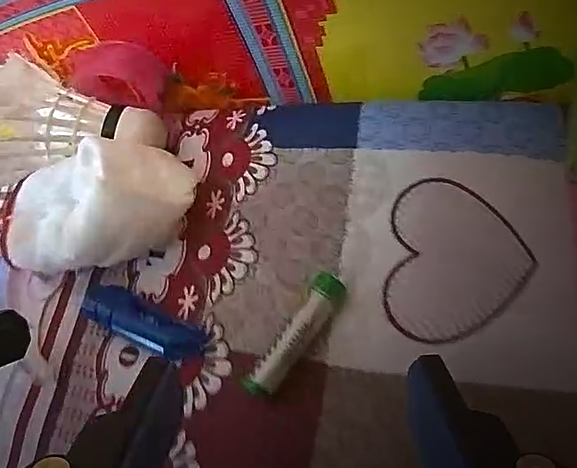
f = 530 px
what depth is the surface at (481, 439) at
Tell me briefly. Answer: Close to 8.5 cm.
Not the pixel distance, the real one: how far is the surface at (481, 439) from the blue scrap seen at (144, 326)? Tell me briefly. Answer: Estimated: 11.5 cm.
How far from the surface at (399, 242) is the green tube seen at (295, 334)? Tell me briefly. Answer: approx 4.4 cm
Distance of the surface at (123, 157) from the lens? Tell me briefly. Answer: 16.5 cm.
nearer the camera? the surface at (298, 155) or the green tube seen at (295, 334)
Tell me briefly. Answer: It looks like the green tube seen at (295, 334) is nearer.
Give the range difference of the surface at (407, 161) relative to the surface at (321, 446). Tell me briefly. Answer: The surface at (407, 161) is 3.9 cm farther back.
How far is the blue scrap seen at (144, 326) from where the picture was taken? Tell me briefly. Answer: The blue scrap seen at (144, 326) sits about 16.5 cm away.
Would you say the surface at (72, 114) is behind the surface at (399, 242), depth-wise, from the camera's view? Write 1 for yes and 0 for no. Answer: 1
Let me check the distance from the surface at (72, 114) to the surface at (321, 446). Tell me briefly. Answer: Around 15.3 cm, point to point.
